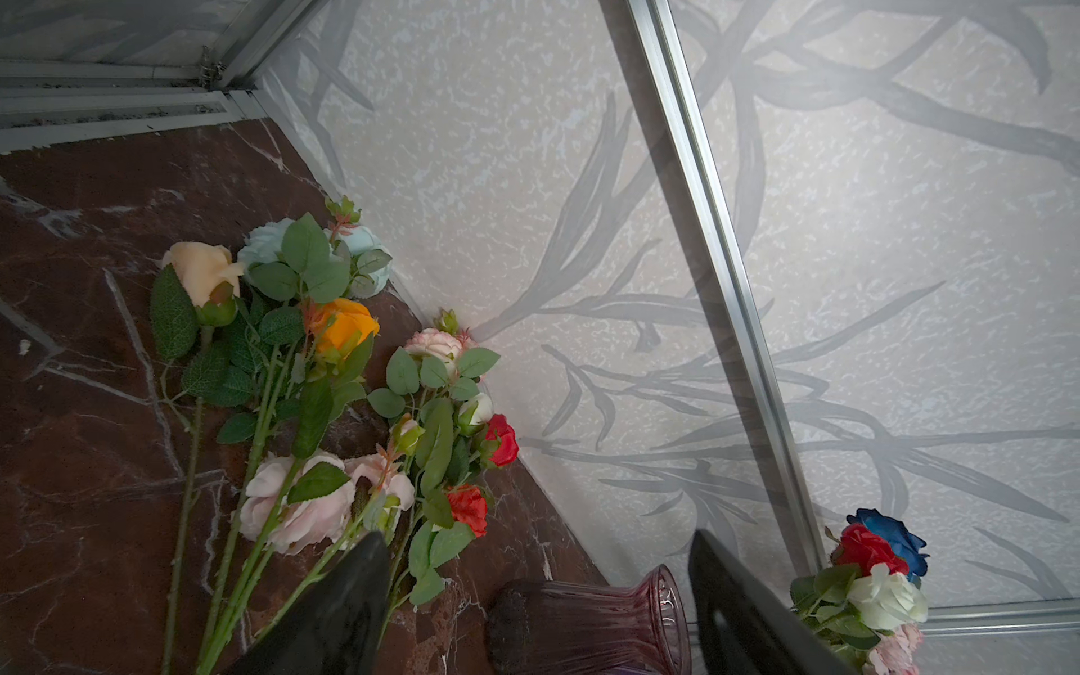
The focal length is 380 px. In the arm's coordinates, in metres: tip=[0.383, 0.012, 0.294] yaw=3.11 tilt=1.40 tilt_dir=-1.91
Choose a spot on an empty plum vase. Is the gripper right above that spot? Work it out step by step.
Empty plum vase: pixel (589, 625)
Going straight down, the gripper lands at: (57, 644)
Gap right in the image ~ 0.368 m
Gap up in the image ~ 0.038 m
Image right, in the arm's axes = (cos(yaw), sin(yaw)) = (cos(3.11), sin(3.11)) = (-1.000, 0.032)
Image up, in the arm's axes = (-sin(yaw), cos(yaw)) = (-0.032, -1.000)
Move = gap right * image right + gap up * image up = 0.368 * (-1.000, 0.032) + 0.038 * (-0.032, -1.000) = (-0.369, -0.026) m
Goal = tip + move = (0.383, 0.012) + (-0.369, -0.026) = (0.014, -0.014) m
Distance to move = sqrt((-0.369)**2 + (-0.026)**2) = 0.370 m
Lined up (within 0.02 m)? 0.370 >= 0.02, so no
